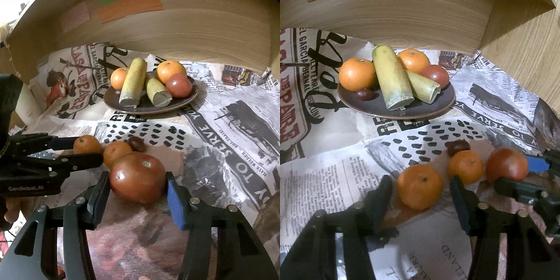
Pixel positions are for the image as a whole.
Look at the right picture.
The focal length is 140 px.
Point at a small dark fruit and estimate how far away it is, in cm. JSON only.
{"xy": [458, 147], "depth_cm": 14.7}
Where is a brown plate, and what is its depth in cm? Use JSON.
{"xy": [432, 105], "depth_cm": 20.2}
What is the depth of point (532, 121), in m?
0.278
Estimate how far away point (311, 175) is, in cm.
11.0
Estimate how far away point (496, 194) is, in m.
0.130
